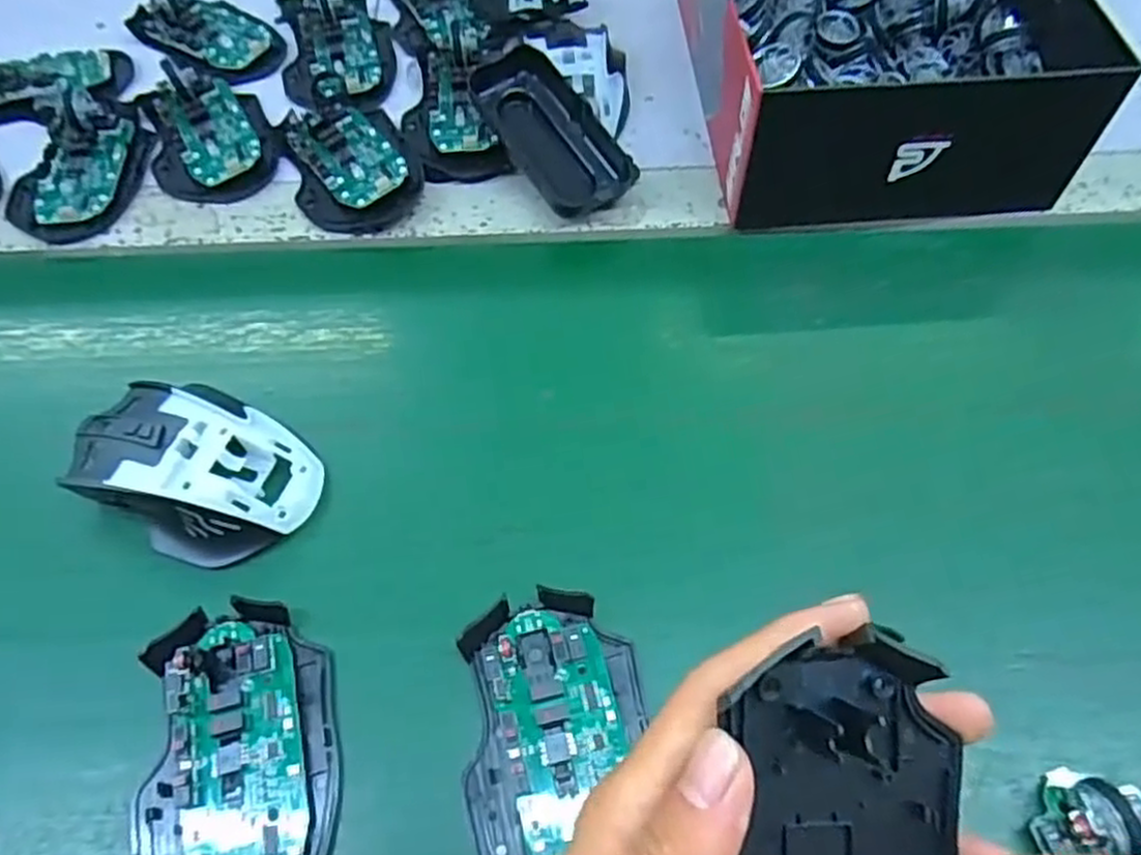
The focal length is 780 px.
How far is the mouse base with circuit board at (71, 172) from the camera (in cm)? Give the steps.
Edge pixels: (93, 94), (45, 242)
Physical size ≈ 9.5 cm
Size in the image = √((93 - 45)² + (242 - 94)²) = 156 px
Depth = focal length · physical size / size in the image = 780 · 9.5 / 156 = 47.5 cm
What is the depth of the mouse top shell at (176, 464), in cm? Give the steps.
Edge pixels: (89, 416), (292, 532)
Physical size ≈ 10.7 cm
Size in the image = √((292 - 89)² + (532 - 416)²) = 234 px
Depth = focal length · physical size / size in the image = 780 · 10.7 / 234 = 35.7 cm
